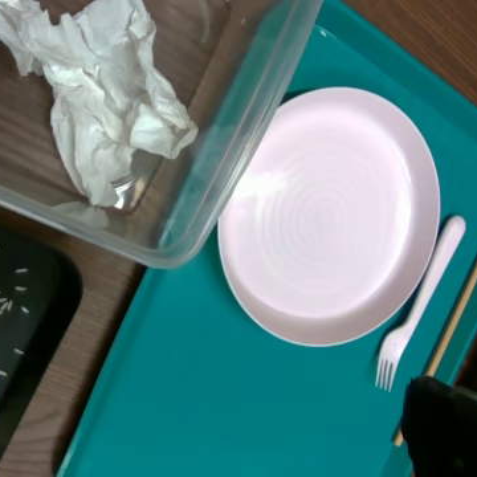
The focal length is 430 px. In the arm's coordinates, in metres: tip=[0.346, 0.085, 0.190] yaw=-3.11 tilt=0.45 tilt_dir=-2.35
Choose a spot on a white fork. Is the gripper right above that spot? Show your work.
White fork: at (398, 338)
Spot straight below the gripper: (99, 246)
Gap right in the image: about 0.244 m
Gap up in the image: about -0.088 m
Image right, in the arm's axes = (cos(yaw), sin(yaw)) = (cos(-3.11), sin(-3.11)) = (-1.000, -0.032)
Image up, in the arm's axes = (-sin(yaw), cos(yaw)) = (0.032, -1.000)
Move = gap right * image right + gap up * image up = 0.244 * (-1.000, -0.032) + (-0.088) * (0.032, -1.000) = (-0.247, 0.080) m
New position = tip + move = (0.346, 0.085) + (-0.247, 0.080) = (0.099, 0.165) m
Distance to move = sqrt((-0.247)^2 + 0.080^2) = 0.260 m
Lined up (within 0.02 m)? 0.260 >= 0.02, so no
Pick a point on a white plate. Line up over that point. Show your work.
White plate: at (329, 219)
Spot straight below the gripper: (99, 246)
Gap right in the image: about 0.171 m
Gap up in the image: about 0.015 m
Image right, in the arm's axes = (cos(yaw), sin(yaw)) = (cos(-3.11), sin(-3.11)) = (-1.000, -0.032)
Image up, in the arm's axes = (-sin(yaw), cos(yaw)) = (0.032, -1.000)
Move = gap right * image right + gap up * image up = 0.171 * (-1.000, -0.032) + 0.015 * (0.032, -1.000) = (-0.171, -0.020) m
New position = tip + move = (0.346, 0.085) + (-0.171, -0.020) = (0.175, 0.065) m
Distance to move = sqrt((-0.171)^2 + (-0.020)^2) = 0.172 m
Lined up already (within 0.02 m)? 0.172 >= 0.02, so no
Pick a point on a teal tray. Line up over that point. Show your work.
Teal tray: at (220, 402)
Spot straight below the gripper: (99, 246)
Gap right in the image: about 0.087 m
Gap up in the image: about -0.124 m
Image right, in the arm's axes = (cos(yaw), sin(yaw)) = (cos(-3.11), sin(-3.11)) = (-1.000, -0.032)
Image up, in the arm's axes = (-sin(yaw), cos(yaw)) = (0.032, -1.000)
Move = gap right * image right + gap up * image up = 0.087 * (-1.000, -0.032) + (-0.124) * (0.032, -1.000) = (-0.091, 0.121) m
New position = tip + move = (0.346, 0.085) + (-0.091, 0.121) = (0.255, 0.206) m
Distance to move = sqrt((-0.091)^2 + 0.121^2) = 0.151 m
Lined up already (within 0.02 m)? 0.151 >= 0.02, so no
